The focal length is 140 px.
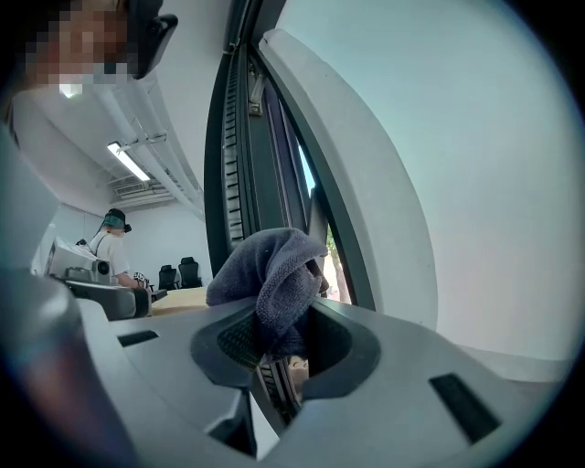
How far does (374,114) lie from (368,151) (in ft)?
0.152

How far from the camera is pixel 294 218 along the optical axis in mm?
202

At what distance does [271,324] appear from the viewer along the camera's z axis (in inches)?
3.15

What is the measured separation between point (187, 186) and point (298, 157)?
1611mm

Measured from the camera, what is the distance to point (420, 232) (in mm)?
120

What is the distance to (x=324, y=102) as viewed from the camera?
0.557ft

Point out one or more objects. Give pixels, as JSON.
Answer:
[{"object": "soft blue-grey knitted cloth", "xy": [271, 263]}]

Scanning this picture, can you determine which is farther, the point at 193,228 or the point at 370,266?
the point at 193,228

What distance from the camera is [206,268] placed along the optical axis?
2687mm

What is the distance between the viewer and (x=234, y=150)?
0.485 feet

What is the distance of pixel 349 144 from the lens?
0.167 meters

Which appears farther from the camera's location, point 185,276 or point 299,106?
point 185,276

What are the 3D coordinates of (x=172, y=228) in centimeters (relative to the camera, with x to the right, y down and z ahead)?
(-271.7, -3.9, 256.7)

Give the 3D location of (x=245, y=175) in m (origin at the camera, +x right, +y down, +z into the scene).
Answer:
(-0.052, -0.061, 0.145)

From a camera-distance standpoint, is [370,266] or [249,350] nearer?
[249,350]

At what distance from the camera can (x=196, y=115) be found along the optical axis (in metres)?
0.431

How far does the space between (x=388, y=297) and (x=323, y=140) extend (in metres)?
0.252

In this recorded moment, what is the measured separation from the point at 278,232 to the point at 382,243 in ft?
0.472
